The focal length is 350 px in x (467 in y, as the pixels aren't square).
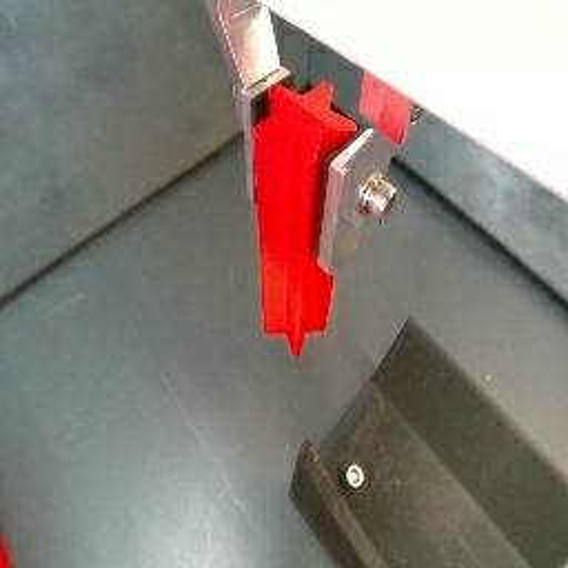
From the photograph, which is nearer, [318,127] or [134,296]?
[318,127]

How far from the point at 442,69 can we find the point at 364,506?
7.10 inches

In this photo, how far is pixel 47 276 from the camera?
0.265 metres

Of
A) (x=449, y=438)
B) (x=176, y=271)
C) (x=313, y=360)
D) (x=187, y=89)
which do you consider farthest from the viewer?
(x=187, y=89)

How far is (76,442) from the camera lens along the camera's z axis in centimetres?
21.4

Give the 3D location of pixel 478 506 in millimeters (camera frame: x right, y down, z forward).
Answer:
(116, 96, 199)

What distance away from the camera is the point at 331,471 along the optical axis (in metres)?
0.205

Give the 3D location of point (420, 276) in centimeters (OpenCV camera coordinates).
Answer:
(11.4, -0.6, 27.7)

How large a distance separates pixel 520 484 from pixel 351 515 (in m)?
0.109

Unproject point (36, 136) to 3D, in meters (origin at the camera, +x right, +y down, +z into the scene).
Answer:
(-0.174, -0.082, 0.249)

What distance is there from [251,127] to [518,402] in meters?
0.226

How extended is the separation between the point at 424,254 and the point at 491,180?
7.1cm

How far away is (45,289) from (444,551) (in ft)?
0.973

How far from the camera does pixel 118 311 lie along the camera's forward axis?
0.254m

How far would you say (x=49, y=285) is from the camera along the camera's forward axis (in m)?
0.262

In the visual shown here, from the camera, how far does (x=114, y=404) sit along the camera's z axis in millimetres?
225

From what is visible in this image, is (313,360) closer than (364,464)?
No

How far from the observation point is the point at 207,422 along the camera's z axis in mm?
223

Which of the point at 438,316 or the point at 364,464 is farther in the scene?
the point at 438,316

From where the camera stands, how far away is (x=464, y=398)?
0.659 feet

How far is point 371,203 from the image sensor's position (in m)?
0.110

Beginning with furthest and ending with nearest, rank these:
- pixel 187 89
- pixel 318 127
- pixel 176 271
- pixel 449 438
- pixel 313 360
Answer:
pixel 187 89, pixel 176 271, pixel 313 360, pixel 449 438, pixel 318 127

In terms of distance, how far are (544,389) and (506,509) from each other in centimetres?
8.4
